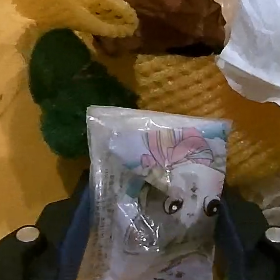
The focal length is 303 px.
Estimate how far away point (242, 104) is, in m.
0.124
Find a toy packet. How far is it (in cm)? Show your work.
Pixel: (157, 199)
Edge pixels: (91, 199), (215, 212)
Size in the image = √((215 − 91)² + (212 − 199)²) = 125 px
True size ≈ 4.3 cm
Depth = focal length × true size / size in the image = 303 × 4.3 / 125 = 10.4 cm
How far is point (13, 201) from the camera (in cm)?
12.2
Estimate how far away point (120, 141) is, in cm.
10.1
